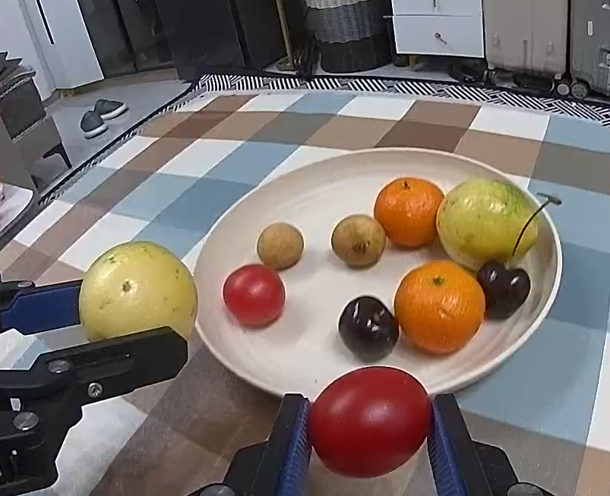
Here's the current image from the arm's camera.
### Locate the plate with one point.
(270, 203)

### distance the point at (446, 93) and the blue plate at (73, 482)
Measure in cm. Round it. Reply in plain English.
I don't see any blue plate in this image.

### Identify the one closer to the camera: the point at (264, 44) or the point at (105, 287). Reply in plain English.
The point at (105, 287), by the look of it.

